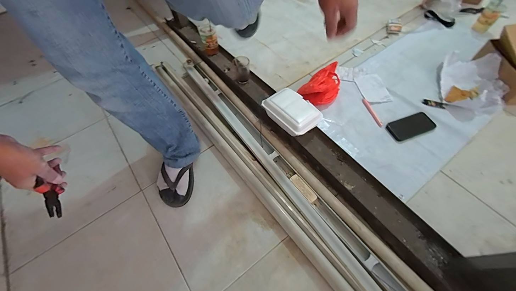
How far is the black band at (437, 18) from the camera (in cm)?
109.9
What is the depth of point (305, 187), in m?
0.676
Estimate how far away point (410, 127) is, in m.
0.779
